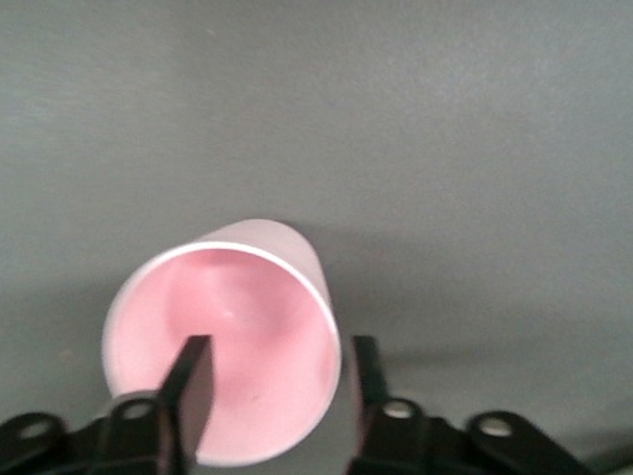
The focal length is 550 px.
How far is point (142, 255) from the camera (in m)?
0.26
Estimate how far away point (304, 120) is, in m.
0.26
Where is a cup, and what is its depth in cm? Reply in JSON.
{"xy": [259, 328], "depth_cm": 23.0}
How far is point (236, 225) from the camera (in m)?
0.24
